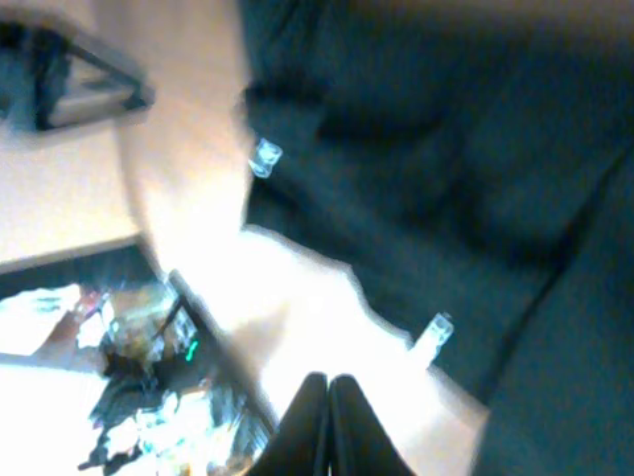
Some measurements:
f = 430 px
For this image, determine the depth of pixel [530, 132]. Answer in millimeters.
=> 137
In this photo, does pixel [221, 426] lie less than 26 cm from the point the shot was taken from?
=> no
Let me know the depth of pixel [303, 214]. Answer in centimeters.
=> 24.2
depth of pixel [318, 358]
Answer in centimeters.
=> 35.8
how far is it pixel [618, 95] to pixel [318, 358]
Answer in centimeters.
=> 28.9
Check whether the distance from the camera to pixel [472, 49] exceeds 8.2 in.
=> no
